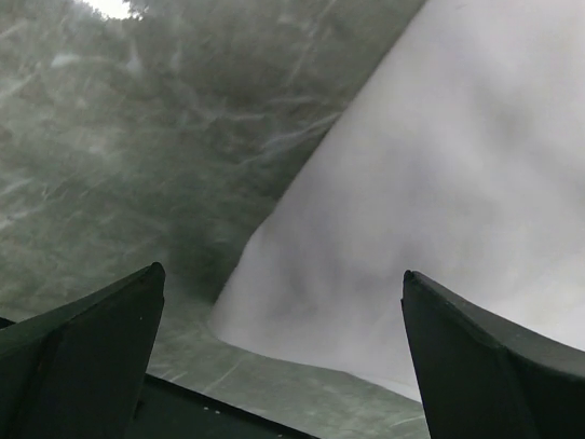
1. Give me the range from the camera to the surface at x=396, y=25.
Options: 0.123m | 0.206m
0.123m
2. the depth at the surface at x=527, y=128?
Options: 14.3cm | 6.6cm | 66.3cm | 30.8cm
14.3cm
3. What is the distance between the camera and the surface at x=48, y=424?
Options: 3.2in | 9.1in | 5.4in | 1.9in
3.2in
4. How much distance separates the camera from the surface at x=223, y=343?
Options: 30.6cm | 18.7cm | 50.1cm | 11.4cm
18.7cm
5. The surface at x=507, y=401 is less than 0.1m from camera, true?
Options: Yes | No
Yes
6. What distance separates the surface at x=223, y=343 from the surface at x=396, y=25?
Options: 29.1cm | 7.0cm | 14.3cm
14.3cm
